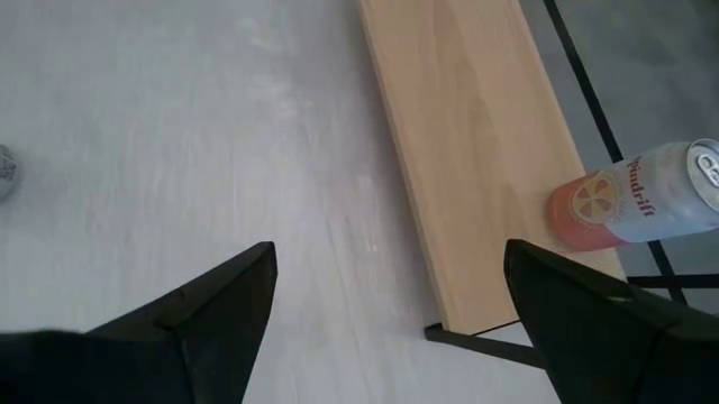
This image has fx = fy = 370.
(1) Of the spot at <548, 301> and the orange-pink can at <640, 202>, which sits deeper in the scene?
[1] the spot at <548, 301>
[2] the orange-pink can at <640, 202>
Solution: [2] the orange-pink can at <640, 202>
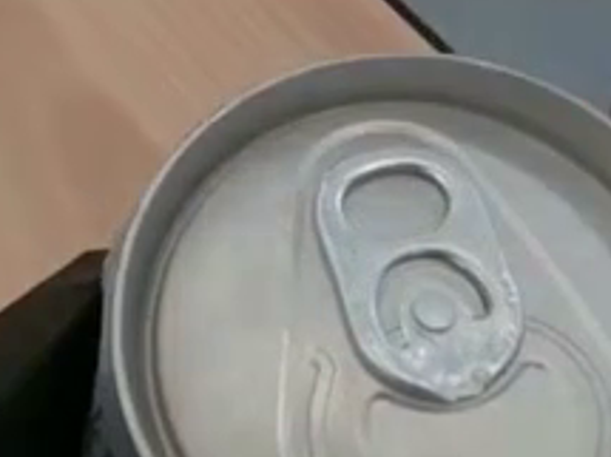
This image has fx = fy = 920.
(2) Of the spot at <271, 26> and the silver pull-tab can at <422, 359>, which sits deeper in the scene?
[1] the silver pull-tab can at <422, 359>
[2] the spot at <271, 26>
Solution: [2] the spot at <271, 26>
